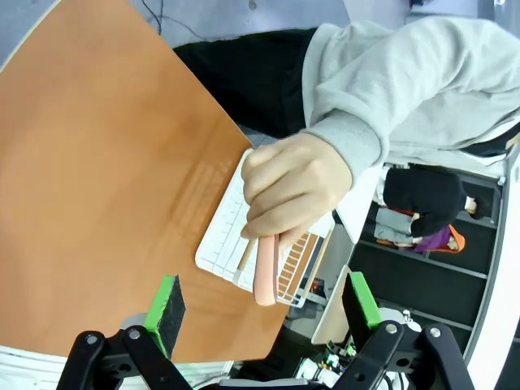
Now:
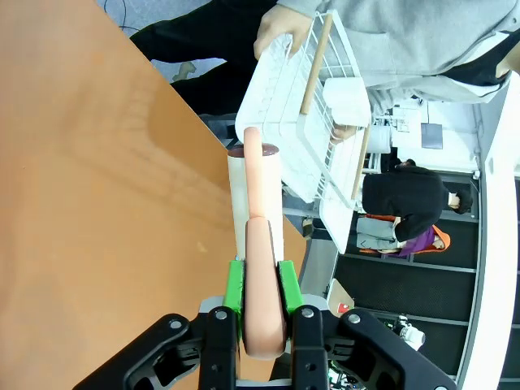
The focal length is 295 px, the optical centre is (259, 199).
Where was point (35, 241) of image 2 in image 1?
[87, 216]
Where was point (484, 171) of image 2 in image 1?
[509, 179]
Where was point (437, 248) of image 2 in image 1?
[451, 249]
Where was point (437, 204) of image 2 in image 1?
[454, 205]
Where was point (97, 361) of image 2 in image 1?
[125, 314]
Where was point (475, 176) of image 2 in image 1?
[500, 182]
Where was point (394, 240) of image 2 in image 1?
[410, 234]
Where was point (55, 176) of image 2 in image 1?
[108, 165]
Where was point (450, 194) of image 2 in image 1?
[468, 198]
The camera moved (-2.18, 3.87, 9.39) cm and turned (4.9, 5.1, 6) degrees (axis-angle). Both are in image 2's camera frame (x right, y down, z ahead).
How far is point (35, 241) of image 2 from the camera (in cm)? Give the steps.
Same point in image 1: (87, 216)
Lens distortion: too large to triangulate
Depth by eye ≈ 29.5 cm
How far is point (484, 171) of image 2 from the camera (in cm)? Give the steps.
Same point in image 1: (509, 179)
Lens distortion: too large to triangulate
Depth by eye ≈ 421.5 cm
